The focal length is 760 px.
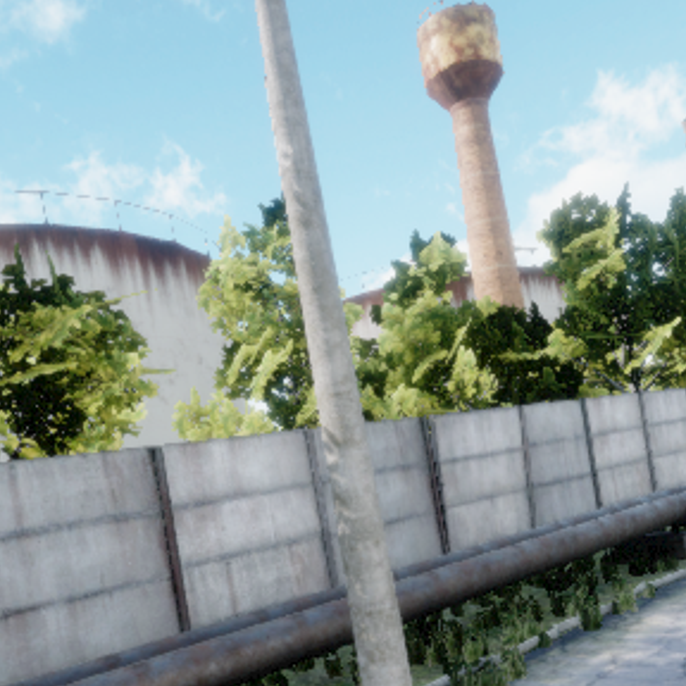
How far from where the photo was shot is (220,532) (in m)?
11.5

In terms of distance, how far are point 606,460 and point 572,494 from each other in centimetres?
183

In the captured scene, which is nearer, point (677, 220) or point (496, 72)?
point (677, 220)

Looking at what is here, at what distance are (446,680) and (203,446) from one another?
5.17m

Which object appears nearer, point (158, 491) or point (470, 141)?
point (158, 491)

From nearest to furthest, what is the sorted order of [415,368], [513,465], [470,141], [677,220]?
[513,465] → [415,368] → [677,220] → [470,141]

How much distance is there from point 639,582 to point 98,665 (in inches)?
382

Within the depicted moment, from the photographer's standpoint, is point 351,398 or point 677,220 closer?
point 351,398

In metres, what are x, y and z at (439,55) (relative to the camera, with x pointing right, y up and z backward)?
(9.09, 24.98, -76.10)

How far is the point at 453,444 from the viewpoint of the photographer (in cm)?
1511

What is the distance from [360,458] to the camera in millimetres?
7102

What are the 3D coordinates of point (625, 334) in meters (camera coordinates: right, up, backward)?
(8.40, 0.11, -22.70)

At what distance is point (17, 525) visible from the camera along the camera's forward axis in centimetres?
963

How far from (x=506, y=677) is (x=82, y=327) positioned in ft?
29.6

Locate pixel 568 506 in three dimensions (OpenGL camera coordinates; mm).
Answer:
(5386, -3918, -17488)

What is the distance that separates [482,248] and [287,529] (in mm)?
64326

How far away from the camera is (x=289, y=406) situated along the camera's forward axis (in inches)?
602

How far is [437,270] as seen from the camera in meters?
27.0

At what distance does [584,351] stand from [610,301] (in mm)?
2752

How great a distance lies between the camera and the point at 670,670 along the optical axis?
8.00 m

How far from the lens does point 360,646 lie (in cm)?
685

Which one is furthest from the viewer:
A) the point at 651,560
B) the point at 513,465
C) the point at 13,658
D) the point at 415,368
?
the point at 415,368

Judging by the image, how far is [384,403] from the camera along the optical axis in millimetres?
17170
